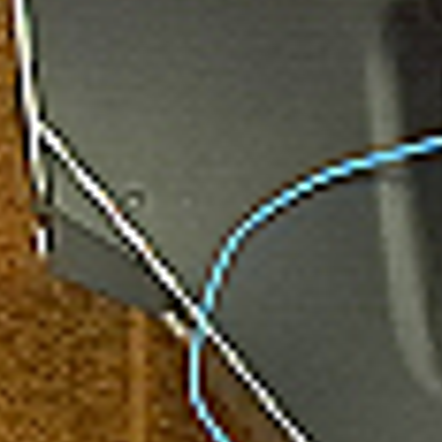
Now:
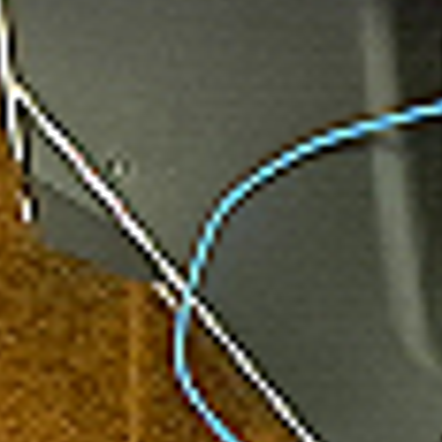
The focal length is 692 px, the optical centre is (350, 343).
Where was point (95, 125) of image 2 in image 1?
[113, 159]
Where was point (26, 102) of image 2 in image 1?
[48, 137]
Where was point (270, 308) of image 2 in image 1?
[281, 333]
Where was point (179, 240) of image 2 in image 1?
[194, 266]
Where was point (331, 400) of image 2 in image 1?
[340, 422]
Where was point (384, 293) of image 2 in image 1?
[391, 318]
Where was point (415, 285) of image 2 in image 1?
[420, 310]
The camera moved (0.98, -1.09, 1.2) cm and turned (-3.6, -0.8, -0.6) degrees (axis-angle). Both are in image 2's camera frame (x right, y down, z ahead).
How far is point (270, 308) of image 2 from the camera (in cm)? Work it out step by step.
Match in image 1: (281, 333)
Lens distortion: small
Without the rotation = (281, 333) rotated by (3.6, 0.8, 0.6) degrees = (291, 289)
Parallax in x = 291 - 270 = 21 px
Pixels from centre = 291 - 350 = -59 px
Depth = (focal length * move right - pixels from centre * move ahead) / parallax = (692 * 0.98 - (-59) * 1.2) / 21 = (678.16 - (-70.8)) / 21 = 748.96 / 21 = 35.7 cm
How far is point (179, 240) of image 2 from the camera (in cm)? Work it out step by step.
Match in image 1: (194, 266)
Lens distortion: small
Without the rotation = (194, 266) rotated by (3.6, 0.8, 0.6) degrees = (204, 220)
Parallax in x = 204 - 179 = 25 px
Pixels from centre = 204 - 350 = -146 px
Depth = (focal length * move right - pixels from centre * move ahead) / parallax = (692 * 0.98 - (-146) * 1.2) / 25 = (678.16 - (-175.2)) / 25 = 853.36 / 25 = 34.1 cm
